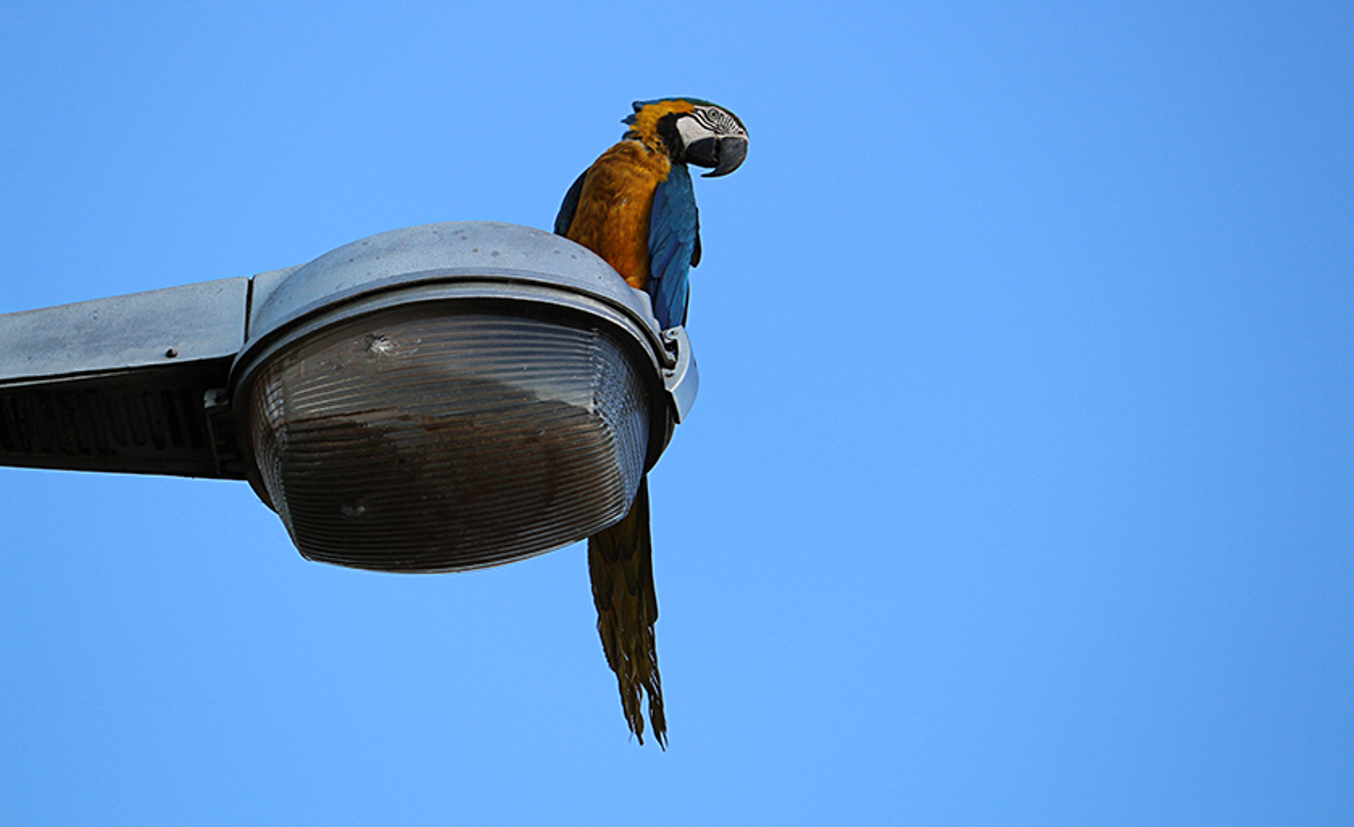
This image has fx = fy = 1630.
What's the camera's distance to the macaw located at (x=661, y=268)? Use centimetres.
197.7
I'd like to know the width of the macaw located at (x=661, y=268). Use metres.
0.196
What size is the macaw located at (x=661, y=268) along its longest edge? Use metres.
0.790
